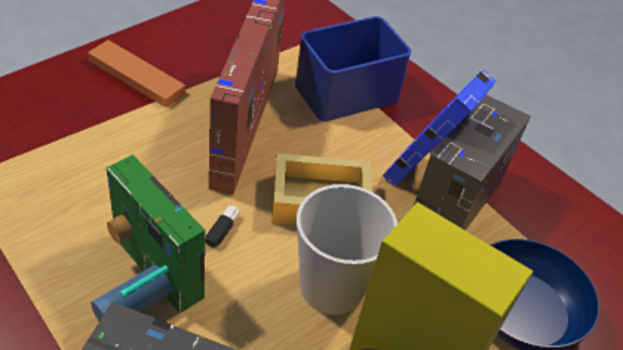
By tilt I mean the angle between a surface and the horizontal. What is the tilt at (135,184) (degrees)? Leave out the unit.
1

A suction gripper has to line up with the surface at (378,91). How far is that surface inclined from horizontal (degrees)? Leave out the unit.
90

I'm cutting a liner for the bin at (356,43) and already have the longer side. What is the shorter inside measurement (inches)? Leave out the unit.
2.7

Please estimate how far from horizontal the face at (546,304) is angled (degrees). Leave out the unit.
0

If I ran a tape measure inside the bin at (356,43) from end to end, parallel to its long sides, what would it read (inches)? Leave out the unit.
4.0

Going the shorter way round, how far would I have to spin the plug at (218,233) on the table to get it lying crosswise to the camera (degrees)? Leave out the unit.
66

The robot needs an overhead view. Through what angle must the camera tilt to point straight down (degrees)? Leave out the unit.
44

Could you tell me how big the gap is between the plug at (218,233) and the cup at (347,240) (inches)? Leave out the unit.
3.2

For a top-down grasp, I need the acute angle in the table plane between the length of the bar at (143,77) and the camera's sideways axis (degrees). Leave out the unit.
35

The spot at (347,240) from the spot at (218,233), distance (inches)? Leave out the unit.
4.8

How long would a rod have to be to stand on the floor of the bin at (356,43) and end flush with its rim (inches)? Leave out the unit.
2.6

